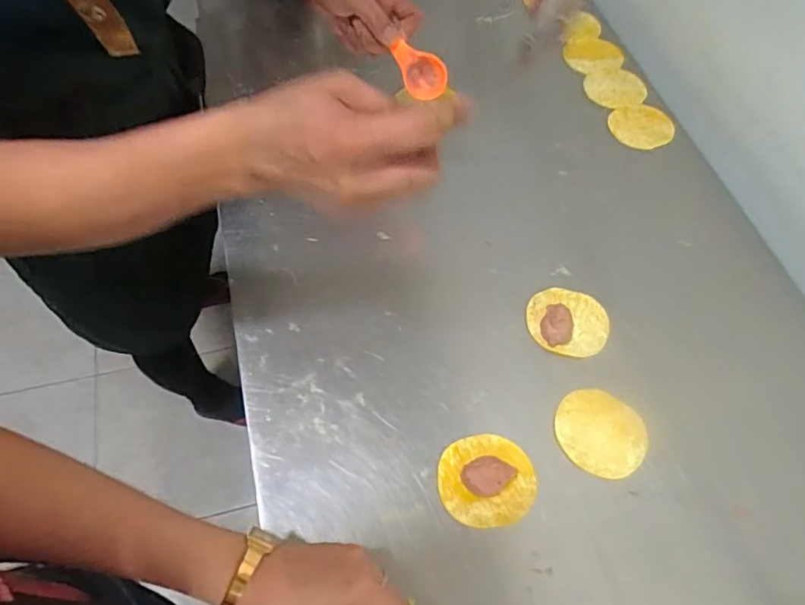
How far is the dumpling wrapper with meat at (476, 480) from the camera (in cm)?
48.6
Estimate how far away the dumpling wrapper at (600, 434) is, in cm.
52.0
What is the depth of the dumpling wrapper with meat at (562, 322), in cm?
57.4
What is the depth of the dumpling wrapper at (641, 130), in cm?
73.9
